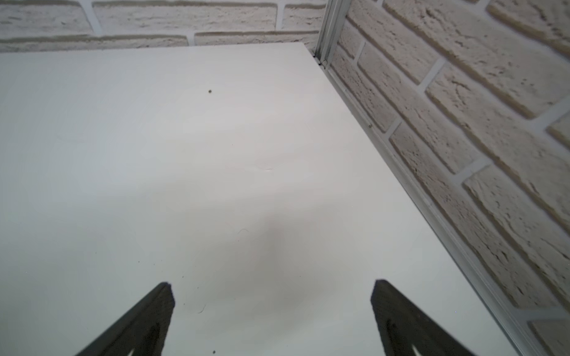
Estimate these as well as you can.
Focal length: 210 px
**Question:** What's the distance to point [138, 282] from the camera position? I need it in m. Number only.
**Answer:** 0.175

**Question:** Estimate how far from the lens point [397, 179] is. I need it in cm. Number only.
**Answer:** 29.6

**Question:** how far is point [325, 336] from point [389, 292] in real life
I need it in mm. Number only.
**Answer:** 124

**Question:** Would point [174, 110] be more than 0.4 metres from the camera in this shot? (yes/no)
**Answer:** No

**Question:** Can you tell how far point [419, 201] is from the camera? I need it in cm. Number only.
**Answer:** 28.2

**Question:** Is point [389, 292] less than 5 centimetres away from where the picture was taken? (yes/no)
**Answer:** No

